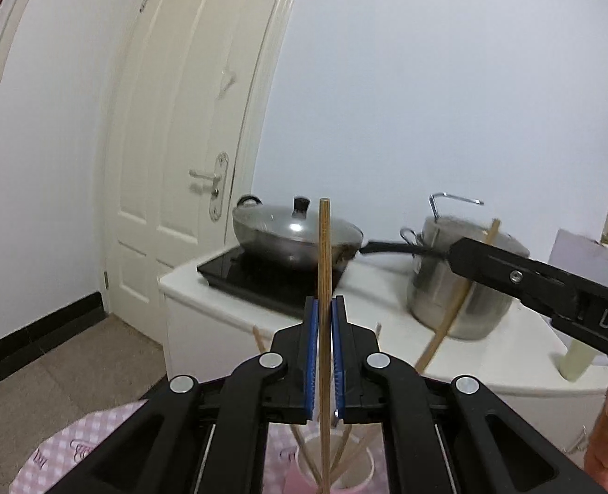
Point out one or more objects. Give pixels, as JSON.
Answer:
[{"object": "wooden chopstick", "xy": [323, 271]}, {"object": "pink cup", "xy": [360, 480]}, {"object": "checked tablecloth", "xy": [66, 448]}]

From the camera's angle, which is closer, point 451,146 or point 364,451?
point 364,451

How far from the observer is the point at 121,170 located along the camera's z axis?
3.795 ft

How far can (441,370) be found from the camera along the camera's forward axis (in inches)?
17.30

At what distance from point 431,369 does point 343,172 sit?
0.628 metres

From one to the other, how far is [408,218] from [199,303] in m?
0.641

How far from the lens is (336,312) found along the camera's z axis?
0.109 metres

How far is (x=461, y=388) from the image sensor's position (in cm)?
6.0

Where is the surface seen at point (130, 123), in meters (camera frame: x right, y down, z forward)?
(-0.822, -0.558, 1.078)

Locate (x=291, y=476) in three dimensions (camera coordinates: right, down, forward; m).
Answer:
(-0.018, 0.234, 0.225)

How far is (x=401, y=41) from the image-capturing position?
699 mm

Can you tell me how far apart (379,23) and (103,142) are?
1370mm

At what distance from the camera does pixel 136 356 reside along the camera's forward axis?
48.00 inches

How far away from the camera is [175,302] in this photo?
549mm

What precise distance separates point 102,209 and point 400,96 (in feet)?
4.905

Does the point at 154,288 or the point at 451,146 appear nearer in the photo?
the point at 451,146

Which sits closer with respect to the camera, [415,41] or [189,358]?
[189,358]

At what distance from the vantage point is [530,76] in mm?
591
